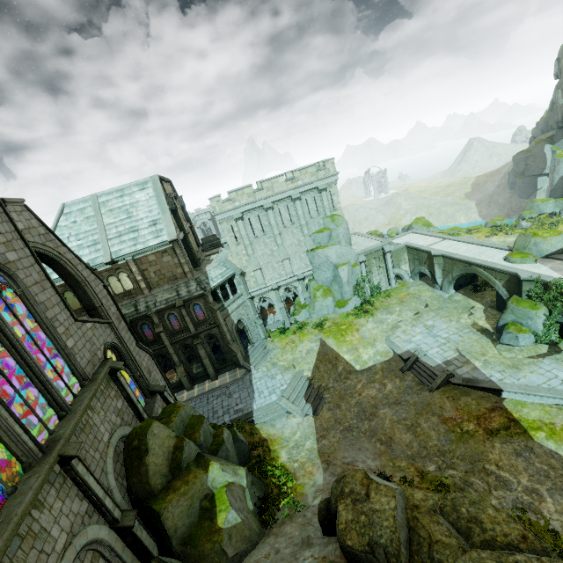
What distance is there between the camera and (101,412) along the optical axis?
14.0 metres

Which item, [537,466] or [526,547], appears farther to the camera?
[537,466]

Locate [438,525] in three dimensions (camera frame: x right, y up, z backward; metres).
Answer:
(5.09, -7.92, -9.13)

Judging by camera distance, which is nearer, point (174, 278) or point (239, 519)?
point (239, 519)

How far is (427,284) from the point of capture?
34156mm

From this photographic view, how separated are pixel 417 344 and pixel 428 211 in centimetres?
6369

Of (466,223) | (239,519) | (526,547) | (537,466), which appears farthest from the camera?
(466,223)

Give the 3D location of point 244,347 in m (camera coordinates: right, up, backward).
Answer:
(-4.13, -7.33, -31.06)

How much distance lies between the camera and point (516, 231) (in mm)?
39969

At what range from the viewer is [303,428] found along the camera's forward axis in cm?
2189

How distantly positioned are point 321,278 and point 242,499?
22473 millimetres

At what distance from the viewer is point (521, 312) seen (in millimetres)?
21766

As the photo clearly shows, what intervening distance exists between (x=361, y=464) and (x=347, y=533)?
9.74 meters

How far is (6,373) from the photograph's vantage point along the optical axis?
1418cm

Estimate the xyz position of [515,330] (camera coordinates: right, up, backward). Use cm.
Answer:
(1794, -375, -2162)

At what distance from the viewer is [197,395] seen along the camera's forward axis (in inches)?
1093

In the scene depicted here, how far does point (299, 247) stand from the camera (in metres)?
31.9

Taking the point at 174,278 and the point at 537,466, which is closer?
the point at 537,466

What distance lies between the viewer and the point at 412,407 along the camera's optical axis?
20.9 metres

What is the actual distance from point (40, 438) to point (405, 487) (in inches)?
566

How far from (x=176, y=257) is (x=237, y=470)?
18483 millimetres

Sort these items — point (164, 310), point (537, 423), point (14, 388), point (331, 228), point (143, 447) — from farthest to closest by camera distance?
point (331, 228), point (164, 310), point (537, 423), point (143, 447), point (14, 388)

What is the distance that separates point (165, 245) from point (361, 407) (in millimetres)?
21945
